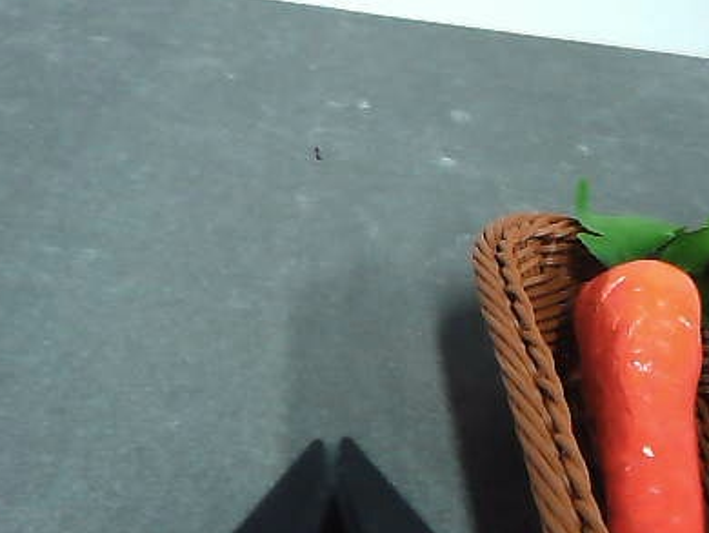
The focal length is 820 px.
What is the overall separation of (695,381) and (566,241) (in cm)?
7.0

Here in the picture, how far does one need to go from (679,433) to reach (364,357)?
0.128 meters

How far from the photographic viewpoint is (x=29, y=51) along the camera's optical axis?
0.544m

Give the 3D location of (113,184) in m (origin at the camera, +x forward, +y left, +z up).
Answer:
(0.420, 0.123, 0.042)

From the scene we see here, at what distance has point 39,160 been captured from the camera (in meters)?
0.428

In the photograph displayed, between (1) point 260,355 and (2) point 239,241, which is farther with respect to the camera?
(2) point 239,241

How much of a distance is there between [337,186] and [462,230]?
0.074 m

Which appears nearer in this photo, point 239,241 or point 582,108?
point 239,241

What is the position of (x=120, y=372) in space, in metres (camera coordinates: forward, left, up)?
(0.308, 0.087, -0.039)

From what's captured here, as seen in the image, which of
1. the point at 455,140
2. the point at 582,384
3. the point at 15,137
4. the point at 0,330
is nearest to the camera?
the point at 582,384

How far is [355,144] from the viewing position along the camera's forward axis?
1.648ft

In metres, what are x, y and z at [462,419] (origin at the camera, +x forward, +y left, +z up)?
(0.314, -0.041, -0.058)

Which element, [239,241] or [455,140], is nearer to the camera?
[239,241]

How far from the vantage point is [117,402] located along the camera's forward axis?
0.295 m

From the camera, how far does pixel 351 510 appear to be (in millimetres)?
102

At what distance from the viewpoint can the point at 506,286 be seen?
0.272 metres

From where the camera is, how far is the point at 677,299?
0.893 ft

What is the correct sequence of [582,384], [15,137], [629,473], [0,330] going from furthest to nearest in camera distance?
1. [15,137]
2. [0,330]
3. [582,384]
4. [629,473]

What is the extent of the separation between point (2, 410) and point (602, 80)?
53.8 cm

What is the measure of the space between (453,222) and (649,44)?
1.374ft

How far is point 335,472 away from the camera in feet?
0.378

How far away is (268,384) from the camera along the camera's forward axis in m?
0.315

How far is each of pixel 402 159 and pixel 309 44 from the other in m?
0.192
